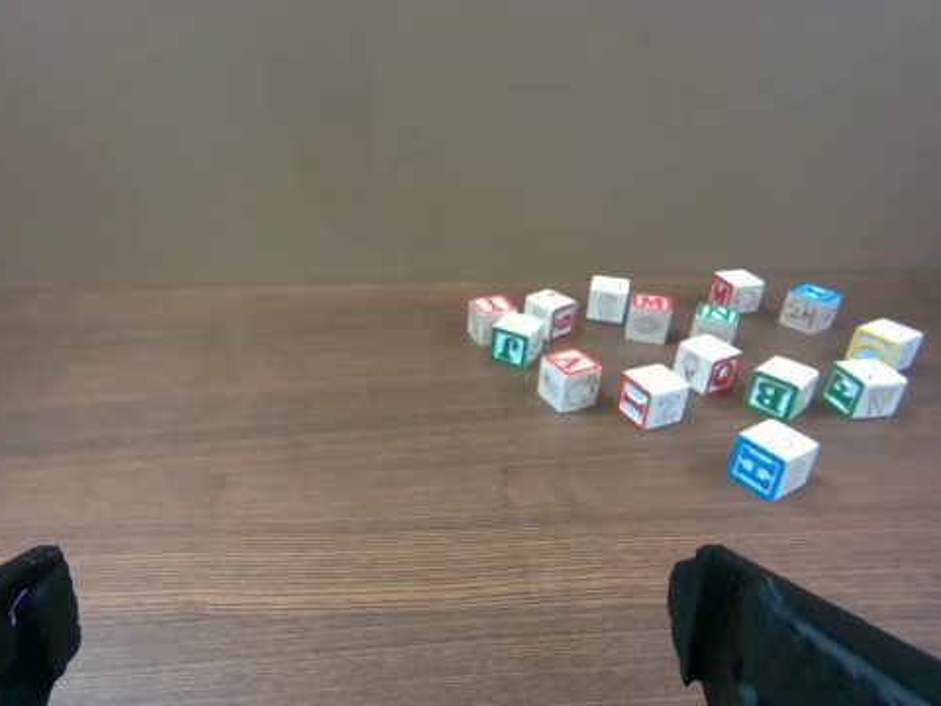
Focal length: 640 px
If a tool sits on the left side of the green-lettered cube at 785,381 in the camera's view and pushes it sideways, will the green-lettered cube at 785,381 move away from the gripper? yes
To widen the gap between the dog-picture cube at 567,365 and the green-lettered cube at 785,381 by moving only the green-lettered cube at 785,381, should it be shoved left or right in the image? right
